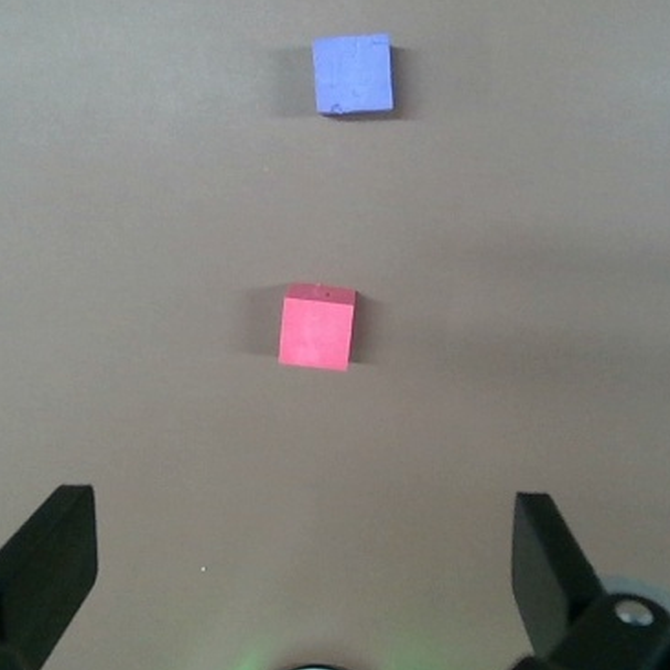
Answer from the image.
From the tips of the fingers, how far forward along the approach axis is the pinkish-red cube near (317, 312)? Answer: 17.4 inches
